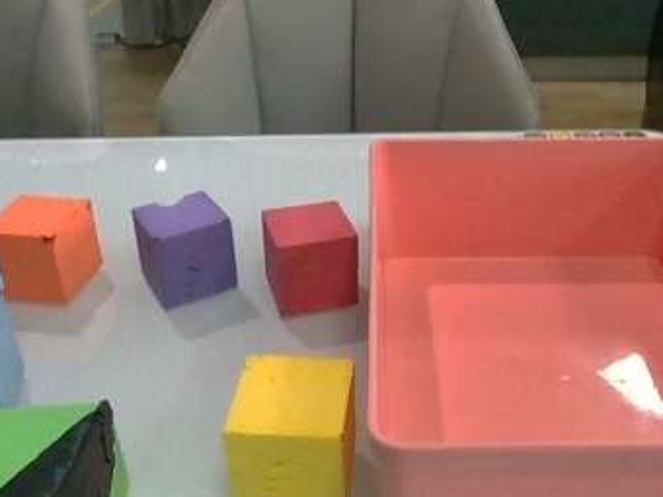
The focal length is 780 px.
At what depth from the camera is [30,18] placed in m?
1.035

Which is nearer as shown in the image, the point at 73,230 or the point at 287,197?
the point at 73,230

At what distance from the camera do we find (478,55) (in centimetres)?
98.1

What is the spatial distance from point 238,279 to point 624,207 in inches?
12.20

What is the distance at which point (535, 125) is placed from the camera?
959 millimetres

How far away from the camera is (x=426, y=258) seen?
25.08 inches

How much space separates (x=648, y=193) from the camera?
23.63 inches

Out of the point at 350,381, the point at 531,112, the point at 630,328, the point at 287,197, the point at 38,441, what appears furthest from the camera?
the point at 531,112

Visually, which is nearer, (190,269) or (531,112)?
(190,269)

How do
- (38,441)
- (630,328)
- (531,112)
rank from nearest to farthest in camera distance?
(38,441) → (630,328) → (531,112)

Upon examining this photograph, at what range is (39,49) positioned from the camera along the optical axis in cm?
102.7

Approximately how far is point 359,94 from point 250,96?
14.7 cm

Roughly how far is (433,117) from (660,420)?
0.635 m

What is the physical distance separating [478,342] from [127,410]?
0.239 metres

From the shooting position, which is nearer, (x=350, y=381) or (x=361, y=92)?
(x=350, y=381)

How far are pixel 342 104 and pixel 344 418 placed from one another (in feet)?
2.392

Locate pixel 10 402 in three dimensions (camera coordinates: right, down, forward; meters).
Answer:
(-0.200, 0.096, 0.484)

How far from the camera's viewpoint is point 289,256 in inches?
21.52

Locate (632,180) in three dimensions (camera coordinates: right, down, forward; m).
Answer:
(0.232, -0.053, 0.596)

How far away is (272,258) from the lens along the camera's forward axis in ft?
1.874

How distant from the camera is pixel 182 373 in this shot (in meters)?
0.525

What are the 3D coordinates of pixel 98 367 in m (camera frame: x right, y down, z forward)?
(-0.159, 0.081, 0.533)

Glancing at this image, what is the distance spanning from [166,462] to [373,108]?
695 mm
